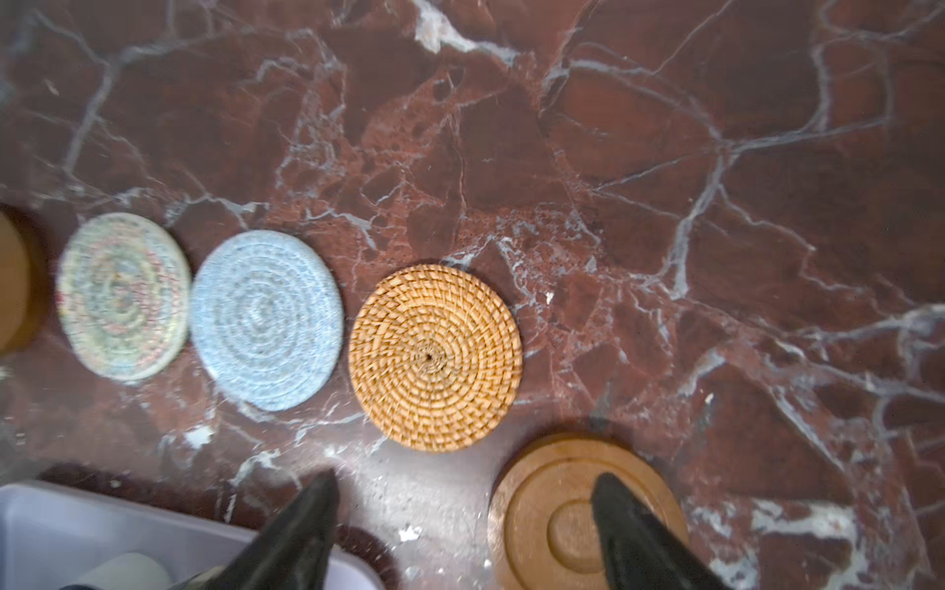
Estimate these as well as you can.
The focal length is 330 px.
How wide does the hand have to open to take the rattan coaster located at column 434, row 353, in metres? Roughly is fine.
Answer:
0.11 m.
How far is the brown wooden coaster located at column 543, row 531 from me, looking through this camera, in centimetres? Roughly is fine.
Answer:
19 cm.
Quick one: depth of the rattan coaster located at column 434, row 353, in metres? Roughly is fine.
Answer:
0.20 m.
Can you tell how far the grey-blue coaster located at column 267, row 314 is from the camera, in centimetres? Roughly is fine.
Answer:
21 cm.
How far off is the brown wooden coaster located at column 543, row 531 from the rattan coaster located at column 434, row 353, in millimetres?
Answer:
115 mm.
